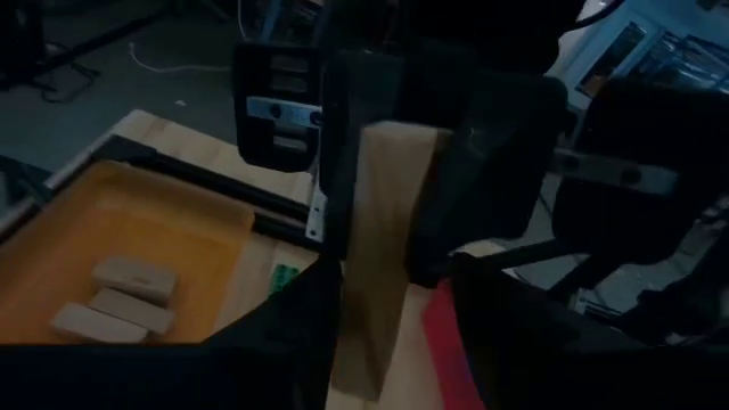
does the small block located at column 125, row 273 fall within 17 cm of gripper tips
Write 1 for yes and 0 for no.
0
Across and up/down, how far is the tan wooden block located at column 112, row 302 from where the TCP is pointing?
Move the gripper 25.9 cm to the left and 15.2 cm down.
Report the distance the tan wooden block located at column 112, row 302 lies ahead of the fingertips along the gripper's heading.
20.5 cm.
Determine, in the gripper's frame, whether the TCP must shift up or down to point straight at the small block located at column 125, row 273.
For pointing at the small block located at column 125, row 273, the required vertical shift in the end effector's frame is down.
